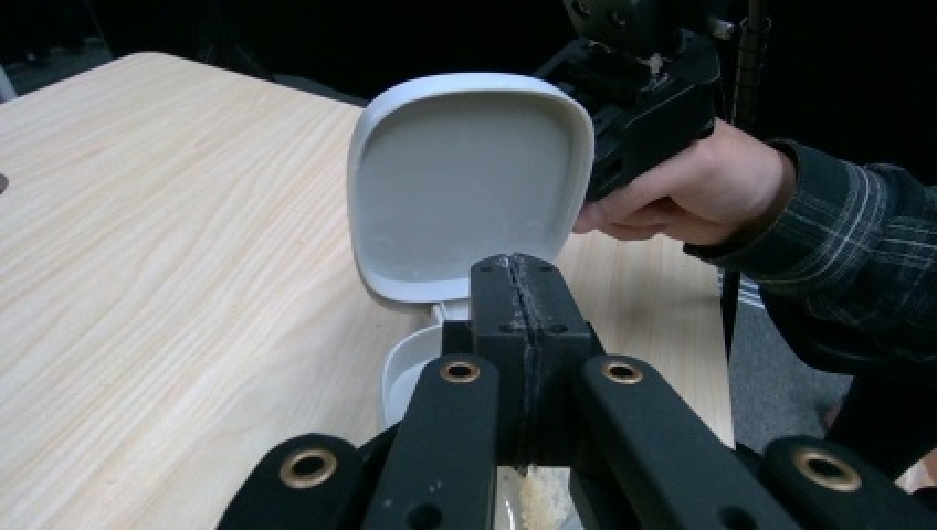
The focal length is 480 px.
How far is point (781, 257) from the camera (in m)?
0.25
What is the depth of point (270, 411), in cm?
24.1
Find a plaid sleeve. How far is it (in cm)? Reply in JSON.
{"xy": [845, 255], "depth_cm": 23.7}
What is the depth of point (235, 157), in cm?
39.2
